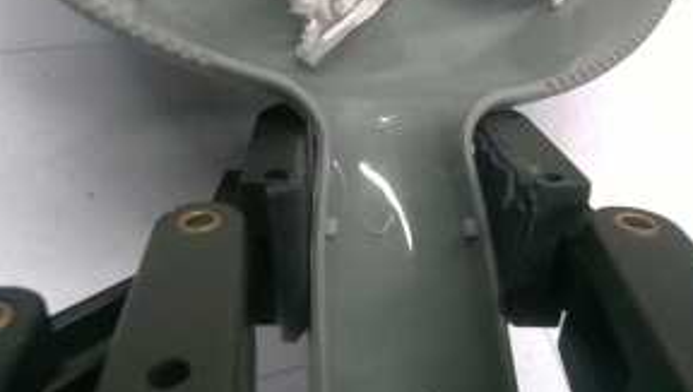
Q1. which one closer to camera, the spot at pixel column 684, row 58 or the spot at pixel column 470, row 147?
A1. The spot at pixel column 470, row 147 is closer.

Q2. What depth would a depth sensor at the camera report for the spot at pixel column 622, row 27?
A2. Around 0.12 m.

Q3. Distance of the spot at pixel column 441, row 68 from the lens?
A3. 0.12 m from the camera.

